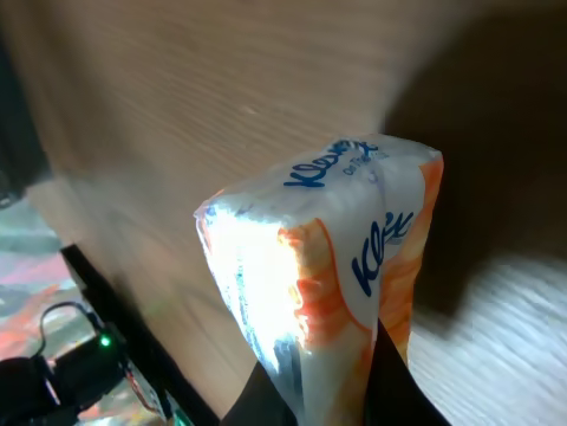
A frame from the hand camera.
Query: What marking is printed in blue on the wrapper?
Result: The brand name Kleenex
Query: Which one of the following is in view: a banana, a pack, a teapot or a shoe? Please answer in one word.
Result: Pack
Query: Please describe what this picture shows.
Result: A dark gripper holds a shiny plastic-wrapped Kleenex pack in white and orange above a brown surface, with black equipment bearing a small green light at the left edge.
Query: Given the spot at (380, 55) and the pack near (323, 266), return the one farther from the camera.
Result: spot at (380, 55)
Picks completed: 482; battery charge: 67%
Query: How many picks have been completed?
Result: A total of 482 picks have been completed.
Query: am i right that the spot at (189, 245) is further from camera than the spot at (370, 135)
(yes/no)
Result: Yes
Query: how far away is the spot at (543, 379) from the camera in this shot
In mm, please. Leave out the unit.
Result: 89
